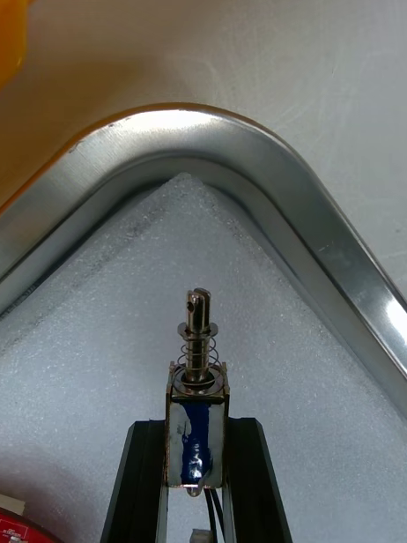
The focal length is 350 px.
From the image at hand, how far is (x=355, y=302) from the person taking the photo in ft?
0.292

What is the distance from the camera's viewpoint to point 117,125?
0.074 meters

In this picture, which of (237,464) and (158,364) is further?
(158,364)

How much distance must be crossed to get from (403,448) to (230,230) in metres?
0.113

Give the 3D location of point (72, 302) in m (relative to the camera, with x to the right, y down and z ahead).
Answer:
(-0.042, 0.010, 0.111)

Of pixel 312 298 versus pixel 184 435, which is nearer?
pixel 184 435

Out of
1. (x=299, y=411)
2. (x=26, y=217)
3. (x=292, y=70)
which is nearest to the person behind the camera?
(x=26, y=217)

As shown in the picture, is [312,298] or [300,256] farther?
[312,298]

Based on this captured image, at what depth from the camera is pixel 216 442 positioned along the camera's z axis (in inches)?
3.53

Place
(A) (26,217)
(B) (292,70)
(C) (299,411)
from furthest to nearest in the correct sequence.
(C) (299,411), (B) (292,70), (A) (26,217)

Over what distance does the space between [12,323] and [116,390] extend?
4.1 centimetres

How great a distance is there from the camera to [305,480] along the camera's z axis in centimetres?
13.9

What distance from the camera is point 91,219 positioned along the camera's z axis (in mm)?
93

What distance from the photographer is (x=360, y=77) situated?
0.102m

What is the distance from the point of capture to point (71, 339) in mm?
115

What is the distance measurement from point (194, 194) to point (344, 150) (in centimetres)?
4.9

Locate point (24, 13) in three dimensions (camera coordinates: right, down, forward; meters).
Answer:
(-0.047, -0.068, 0.089)

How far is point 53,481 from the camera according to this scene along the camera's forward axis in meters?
0.130

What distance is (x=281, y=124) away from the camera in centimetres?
10.4

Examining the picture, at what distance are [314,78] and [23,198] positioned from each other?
0.088 metres

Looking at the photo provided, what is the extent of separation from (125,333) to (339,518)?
0.398 ft

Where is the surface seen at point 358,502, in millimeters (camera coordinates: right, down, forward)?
(64, 96, 144)

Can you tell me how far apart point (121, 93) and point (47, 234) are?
0.159ft
